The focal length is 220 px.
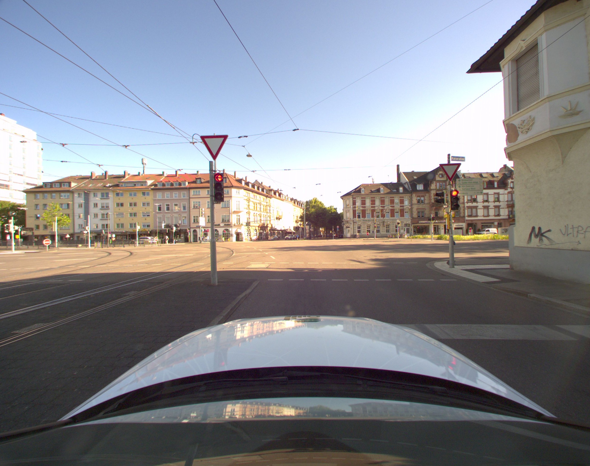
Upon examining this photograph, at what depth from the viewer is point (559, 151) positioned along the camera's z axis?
610 centimetres

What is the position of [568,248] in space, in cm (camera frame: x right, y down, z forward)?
(738, 46, 604)

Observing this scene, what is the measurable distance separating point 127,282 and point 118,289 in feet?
3.35

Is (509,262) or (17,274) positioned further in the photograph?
(17,274)

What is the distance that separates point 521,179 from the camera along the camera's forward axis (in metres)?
7.29

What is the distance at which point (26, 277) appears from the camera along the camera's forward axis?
8108 mm

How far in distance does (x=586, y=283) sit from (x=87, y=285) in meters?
13.4

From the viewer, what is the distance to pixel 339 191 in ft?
74.1

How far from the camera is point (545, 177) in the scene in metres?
6.59

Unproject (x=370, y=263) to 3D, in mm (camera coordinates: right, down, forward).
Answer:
(3335, 1485, 10311)

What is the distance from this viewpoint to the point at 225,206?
2301 inches

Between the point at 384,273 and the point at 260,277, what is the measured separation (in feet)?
14.3

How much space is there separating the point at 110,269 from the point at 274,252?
9.15m

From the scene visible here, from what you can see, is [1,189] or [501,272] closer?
[501,272]

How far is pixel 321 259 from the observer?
12.3m

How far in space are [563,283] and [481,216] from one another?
214 feet

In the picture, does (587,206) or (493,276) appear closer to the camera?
(587,206)

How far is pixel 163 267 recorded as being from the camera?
9.97 m

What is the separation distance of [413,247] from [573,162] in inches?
527

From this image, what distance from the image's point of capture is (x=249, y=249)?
19892 mm

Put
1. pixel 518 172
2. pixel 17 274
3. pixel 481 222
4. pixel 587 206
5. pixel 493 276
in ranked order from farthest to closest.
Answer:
pixel 481 222, pixel 17 274, pixel 518 172, pixel 493 276, pixel 587 206

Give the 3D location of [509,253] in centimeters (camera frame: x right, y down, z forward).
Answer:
(733, 74, 771)

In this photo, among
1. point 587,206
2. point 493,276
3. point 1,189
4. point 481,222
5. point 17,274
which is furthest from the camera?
point 1,189
